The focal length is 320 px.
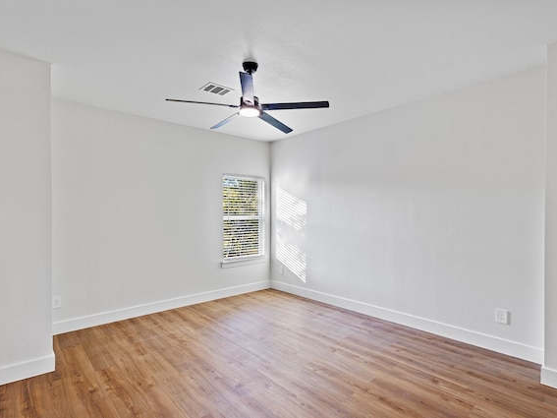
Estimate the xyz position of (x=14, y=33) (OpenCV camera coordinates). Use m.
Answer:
(-1.90, -1.26, 2.28)

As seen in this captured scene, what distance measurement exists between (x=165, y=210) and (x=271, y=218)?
1882mm

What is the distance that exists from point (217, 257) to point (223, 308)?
82 cm

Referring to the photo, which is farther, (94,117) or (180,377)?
(94,117)

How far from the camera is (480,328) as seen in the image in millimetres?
3159

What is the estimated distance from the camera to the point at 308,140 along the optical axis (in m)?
4.94

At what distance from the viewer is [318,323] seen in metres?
3.84

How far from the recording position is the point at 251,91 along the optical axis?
98.7 inches

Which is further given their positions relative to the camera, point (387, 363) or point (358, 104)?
point (358, 104)

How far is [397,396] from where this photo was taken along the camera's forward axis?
2.33 metres

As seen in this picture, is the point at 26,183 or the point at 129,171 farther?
the point at 129,171

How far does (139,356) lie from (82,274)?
1.36 meters

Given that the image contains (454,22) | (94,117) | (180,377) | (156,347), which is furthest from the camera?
(94,117)

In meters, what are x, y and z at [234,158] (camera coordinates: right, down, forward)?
(-0.71, -0.80, 5.12)

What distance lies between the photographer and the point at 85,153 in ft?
12.2

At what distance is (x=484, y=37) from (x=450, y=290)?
2347mm

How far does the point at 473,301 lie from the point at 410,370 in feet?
3.46

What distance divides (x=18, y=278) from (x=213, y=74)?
2.37m

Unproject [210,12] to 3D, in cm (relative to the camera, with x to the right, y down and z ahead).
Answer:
(-43, -125, 203)

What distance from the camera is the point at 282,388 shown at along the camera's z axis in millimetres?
2438

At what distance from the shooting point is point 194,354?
2991 millimetres

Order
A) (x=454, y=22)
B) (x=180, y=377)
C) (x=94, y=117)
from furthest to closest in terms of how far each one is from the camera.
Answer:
(x=94, y=117), (x=180, y=377), (x=454, y=22)

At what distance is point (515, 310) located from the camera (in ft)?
9.71
